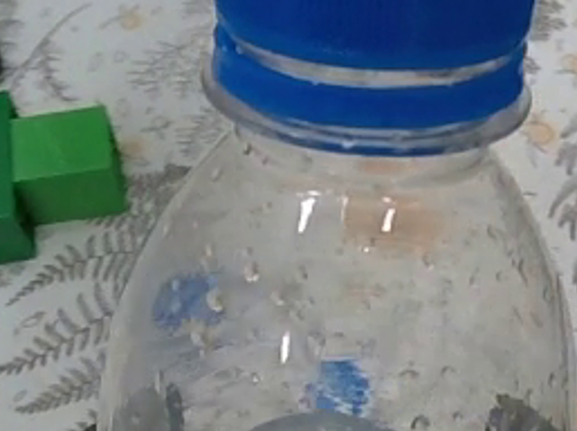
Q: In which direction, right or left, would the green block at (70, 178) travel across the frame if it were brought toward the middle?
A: right
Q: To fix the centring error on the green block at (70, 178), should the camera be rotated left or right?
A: left
